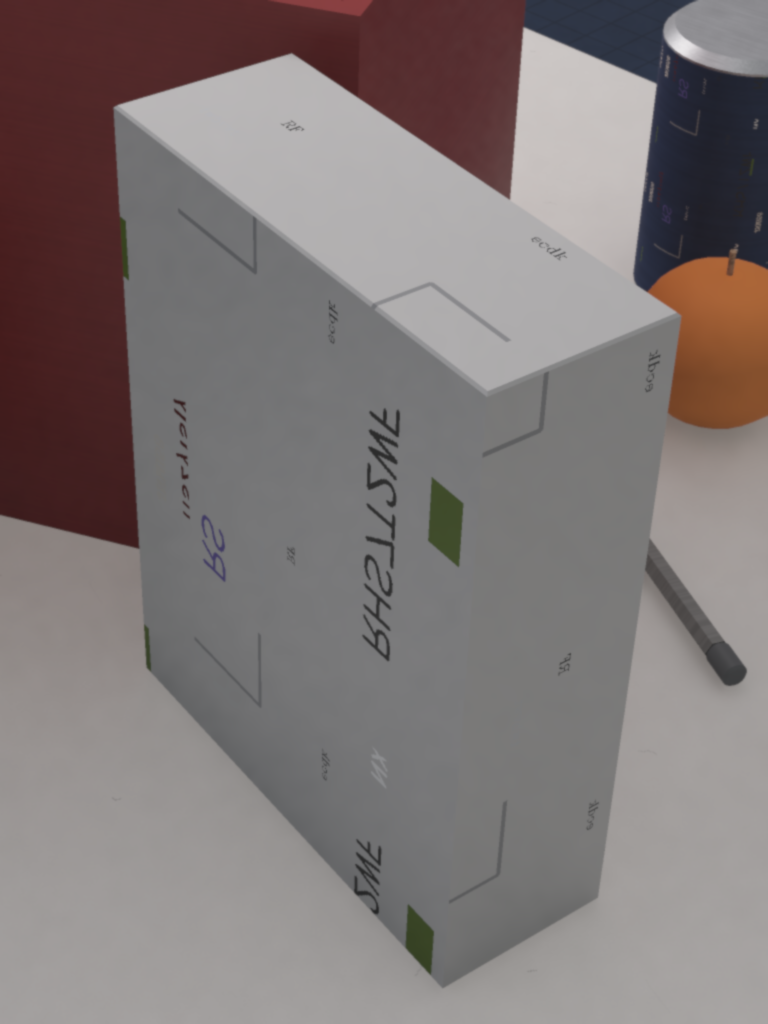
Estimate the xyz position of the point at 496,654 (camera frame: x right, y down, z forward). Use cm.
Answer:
(2.8, 3.6, 51.4)

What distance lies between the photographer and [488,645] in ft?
1.67

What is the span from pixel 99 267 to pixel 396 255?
0.19m

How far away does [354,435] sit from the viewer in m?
0.51

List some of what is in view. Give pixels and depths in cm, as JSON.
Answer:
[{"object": "box", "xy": [388, 496], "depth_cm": 51.1}]

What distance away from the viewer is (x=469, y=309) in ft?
1.59

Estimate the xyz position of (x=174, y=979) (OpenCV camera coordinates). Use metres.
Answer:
(-0.060, 0.134, 0.589)

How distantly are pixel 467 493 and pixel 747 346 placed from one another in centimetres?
31.2

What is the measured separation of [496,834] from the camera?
56.1 cm

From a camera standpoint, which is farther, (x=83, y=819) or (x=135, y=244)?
(x=83, y=819)

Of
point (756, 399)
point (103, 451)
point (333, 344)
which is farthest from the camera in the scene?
point (756, 399)

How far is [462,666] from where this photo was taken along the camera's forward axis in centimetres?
51.1

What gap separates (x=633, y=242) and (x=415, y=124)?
267 mm

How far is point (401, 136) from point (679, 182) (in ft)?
0.99

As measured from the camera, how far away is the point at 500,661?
51.7 cm

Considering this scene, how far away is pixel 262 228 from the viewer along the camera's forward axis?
0.52 meters

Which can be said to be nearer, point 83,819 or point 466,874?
point 466,874

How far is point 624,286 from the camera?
0.49 meters
